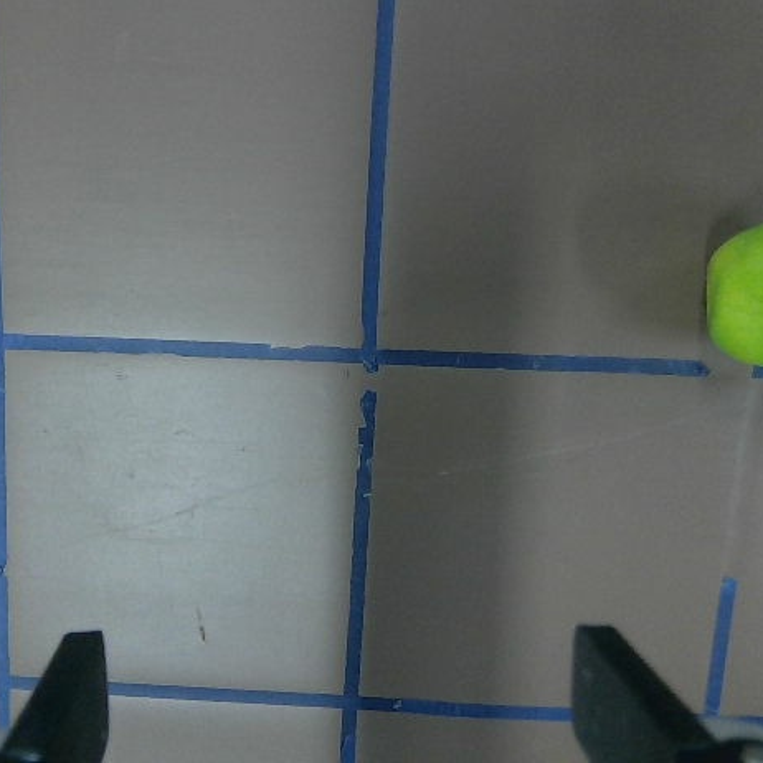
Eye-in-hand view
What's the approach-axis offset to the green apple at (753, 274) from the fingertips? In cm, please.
26.1 cm
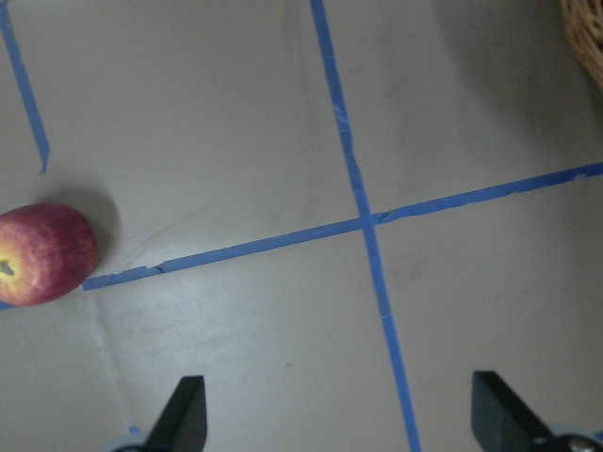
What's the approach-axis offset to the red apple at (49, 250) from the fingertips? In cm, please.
15.7 cm
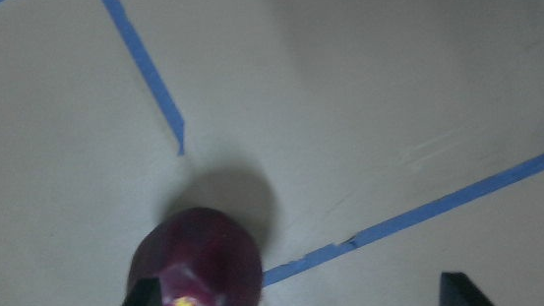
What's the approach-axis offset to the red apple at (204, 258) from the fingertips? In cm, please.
7.1 cm
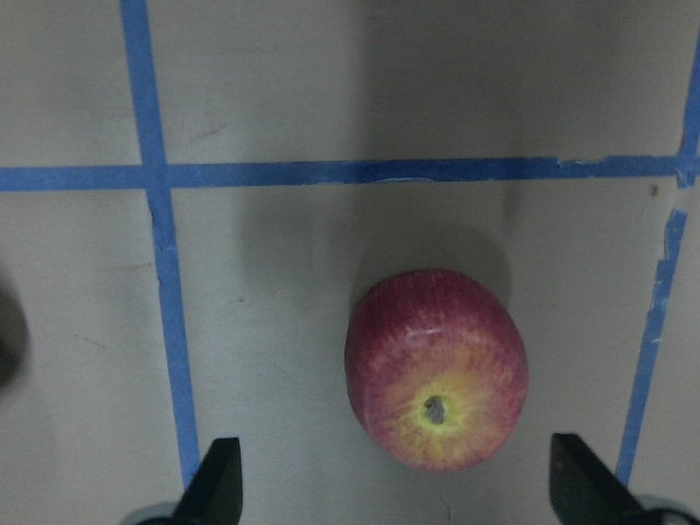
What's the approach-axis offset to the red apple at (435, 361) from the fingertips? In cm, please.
2.8 cm
